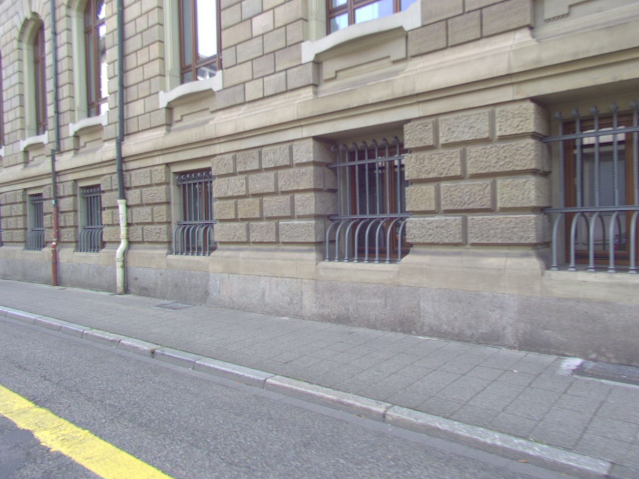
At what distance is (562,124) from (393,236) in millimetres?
2761

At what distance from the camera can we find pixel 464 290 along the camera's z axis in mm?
5560

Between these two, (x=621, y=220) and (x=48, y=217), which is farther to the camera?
(x=48, y=217)

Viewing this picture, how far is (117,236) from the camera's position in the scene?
37.5 ft

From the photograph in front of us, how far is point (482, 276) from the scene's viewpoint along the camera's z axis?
542 centimetres

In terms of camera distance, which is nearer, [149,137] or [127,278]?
[149,137]

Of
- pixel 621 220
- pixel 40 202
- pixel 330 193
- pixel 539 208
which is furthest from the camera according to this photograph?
pixel 40 202

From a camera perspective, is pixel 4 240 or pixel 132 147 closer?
pixel 132 147

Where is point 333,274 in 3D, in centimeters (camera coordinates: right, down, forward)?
(20, 48, 696)

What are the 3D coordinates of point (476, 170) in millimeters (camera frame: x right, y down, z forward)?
(1806, -761, 5487)

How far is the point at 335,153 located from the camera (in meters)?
7.54

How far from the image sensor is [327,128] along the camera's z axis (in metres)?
7.05

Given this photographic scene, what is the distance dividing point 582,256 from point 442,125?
2199mm

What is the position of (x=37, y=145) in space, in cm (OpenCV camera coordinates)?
(-810, -263, 1464)

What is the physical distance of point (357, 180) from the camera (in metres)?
7.73

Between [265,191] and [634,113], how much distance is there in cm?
520

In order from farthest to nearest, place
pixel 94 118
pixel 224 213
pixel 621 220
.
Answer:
pixel 94 118
pixel 224 213
pixel 621 220

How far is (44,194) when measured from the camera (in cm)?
1413

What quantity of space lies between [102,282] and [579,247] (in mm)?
10211

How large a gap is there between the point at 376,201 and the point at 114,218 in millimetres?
6415

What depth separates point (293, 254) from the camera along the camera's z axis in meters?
7.55

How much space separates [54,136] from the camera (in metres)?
13.8

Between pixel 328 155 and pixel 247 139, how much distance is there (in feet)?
5.30
